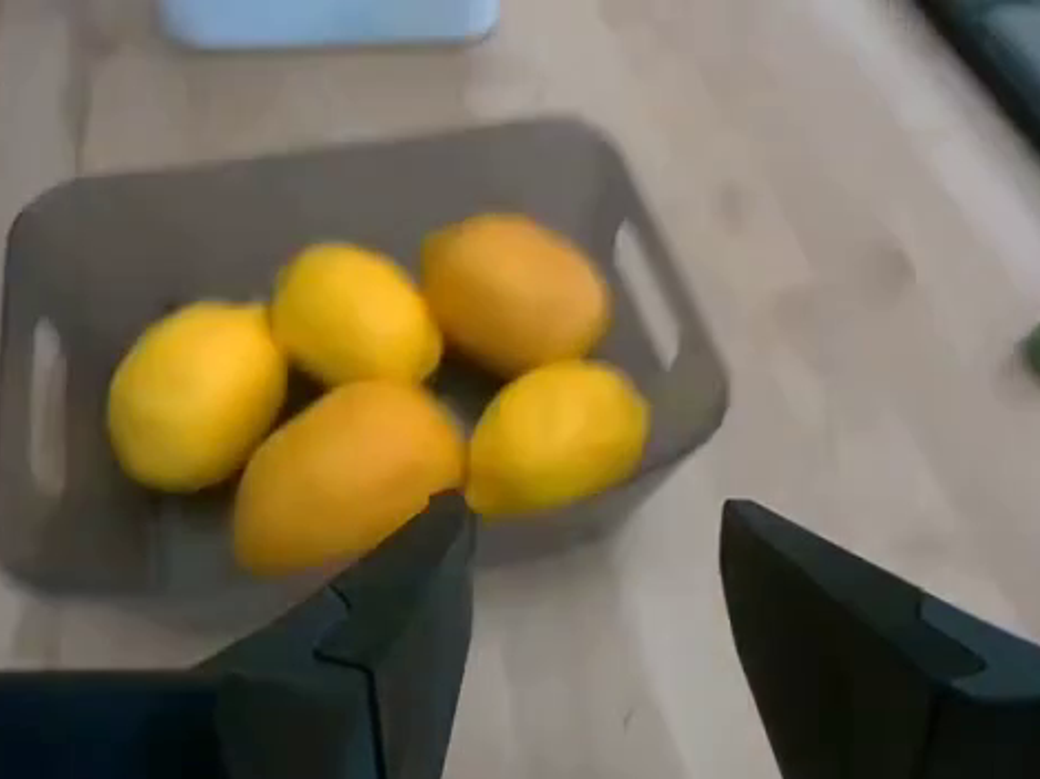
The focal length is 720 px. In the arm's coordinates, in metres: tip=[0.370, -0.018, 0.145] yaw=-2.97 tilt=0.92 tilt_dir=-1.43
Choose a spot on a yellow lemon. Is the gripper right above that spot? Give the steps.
Yellow lemon: at (350, 319)
Spot straight below the gripper: (552, 699)
Offset right in the picture: about -0.072 m
Offset up in the picture: about 0.111 m
Picture right, in the arm's axes = (cos(yaw), sin(yaw)) = (cos(-2.97), sin(-2.97)) = (-0.985, -0.171)
Picture up, in the arm's axes = (-sin(yaw), cos(yaw)) = (0.171, -0.985)
Move = offset right * picture right + offset up * picture up = -0.072 * (-0.985, -0.171) + 0.111 * (0.171, -0.985) = (0.090, -0.097) m
Target = tip + move = (0.370, -0.018) + (0.090, -0.097) = (0.460, -0.115) m
Distance to move = sqrt(0.090^2 + (-0.097)^2) = 0.132 m
Lined up (within 0.02 m)? 0.132 >= 0.02, so no
